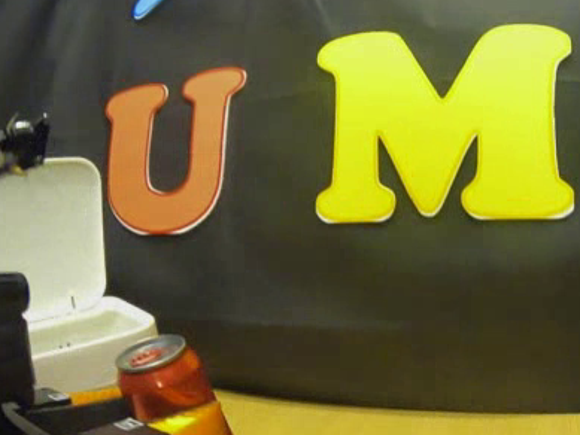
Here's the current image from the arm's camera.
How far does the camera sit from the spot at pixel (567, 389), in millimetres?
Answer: 580 mm.
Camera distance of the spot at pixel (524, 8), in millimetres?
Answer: 553 mm.
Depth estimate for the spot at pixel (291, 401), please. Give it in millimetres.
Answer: 791 mm.
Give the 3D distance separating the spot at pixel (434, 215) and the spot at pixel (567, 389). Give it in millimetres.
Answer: 367 mm.
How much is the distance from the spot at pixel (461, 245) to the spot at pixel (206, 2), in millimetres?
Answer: 651 mm.
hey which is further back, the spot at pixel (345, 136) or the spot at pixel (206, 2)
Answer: The spot at pixel (206, 2).
